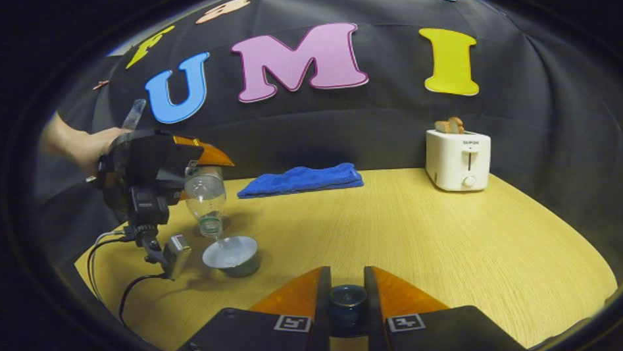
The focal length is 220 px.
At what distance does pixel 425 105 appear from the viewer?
0.496 m

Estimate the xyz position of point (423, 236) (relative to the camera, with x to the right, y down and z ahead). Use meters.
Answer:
(0.177, 0.109, 0.288)

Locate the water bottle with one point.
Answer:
(204, 196)

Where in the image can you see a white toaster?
[458,159]

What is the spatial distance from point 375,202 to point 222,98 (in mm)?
570

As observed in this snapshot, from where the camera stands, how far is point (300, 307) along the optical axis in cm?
8.3

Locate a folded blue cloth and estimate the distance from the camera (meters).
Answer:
(300, 180), 0.614 meters

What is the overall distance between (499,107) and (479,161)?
29.5cm

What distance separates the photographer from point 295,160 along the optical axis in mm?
667

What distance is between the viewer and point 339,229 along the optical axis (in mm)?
362

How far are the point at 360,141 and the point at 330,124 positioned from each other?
0.102m

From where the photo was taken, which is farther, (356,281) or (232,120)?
(232,120)

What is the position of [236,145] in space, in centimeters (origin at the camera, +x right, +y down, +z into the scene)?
(-25.2, -11.6, 66.7)

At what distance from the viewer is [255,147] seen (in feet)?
2.176

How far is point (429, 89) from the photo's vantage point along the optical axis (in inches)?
18.45

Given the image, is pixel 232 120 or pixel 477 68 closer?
pixel 477 68

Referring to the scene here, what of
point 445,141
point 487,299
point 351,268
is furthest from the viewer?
point 445,141

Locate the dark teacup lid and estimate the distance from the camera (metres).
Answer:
(347, 301), 0.095 metres

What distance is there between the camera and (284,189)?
1.875 ft

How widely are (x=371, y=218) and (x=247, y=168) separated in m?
0.490

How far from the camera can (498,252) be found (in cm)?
19.4
